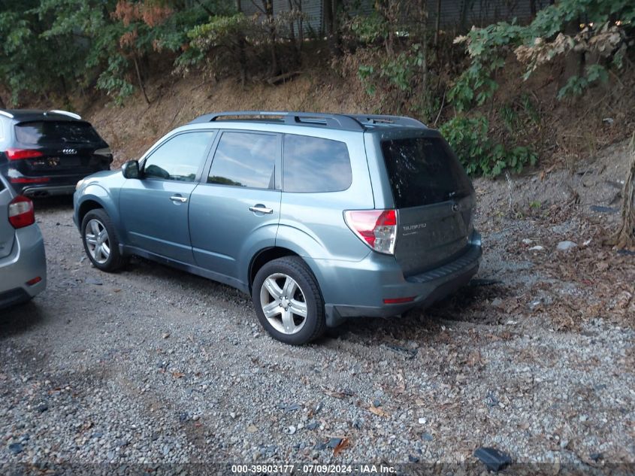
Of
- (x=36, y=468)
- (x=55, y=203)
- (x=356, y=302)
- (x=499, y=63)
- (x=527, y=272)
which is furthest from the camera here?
(x=55, y=203)

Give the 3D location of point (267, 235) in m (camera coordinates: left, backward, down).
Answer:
(0.42, -4.69, -0.02)

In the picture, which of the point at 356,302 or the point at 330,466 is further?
the point at 356,302

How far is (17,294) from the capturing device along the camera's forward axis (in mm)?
4797

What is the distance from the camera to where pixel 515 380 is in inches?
157

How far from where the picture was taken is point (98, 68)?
647 inches

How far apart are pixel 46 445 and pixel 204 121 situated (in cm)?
337

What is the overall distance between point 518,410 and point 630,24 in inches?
223

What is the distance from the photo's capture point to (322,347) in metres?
4.66

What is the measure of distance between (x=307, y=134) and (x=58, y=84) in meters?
16.3

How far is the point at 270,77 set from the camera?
13.2 meters

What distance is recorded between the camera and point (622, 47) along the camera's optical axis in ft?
21.2

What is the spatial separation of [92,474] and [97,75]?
52.6ft

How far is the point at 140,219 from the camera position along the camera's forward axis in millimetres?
5957

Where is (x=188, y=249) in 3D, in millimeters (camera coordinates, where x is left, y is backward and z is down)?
(1261, -5465, 111)

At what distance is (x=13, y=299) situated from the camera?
4.76 meters

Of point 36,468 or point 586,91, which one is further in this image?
point 586,91

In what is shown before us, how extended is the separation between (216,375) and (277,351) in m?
0.60

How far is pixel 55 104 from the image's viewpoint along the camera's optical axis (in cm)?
1897

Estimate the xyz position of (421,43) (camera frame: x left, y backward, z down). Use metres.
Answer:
(-1.77, -9.51, -3.31)

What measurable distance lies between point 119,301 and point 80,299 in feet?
1.36

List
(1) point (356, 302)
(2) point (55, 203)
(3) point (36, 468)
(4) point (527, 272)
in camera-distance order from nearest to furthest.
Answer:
(3) point (36, 468) < (1) point (356, 302) < (4) point (527, 272) < (2) point (55, 203)

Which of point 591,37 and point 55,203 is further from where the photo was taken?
point 55,203
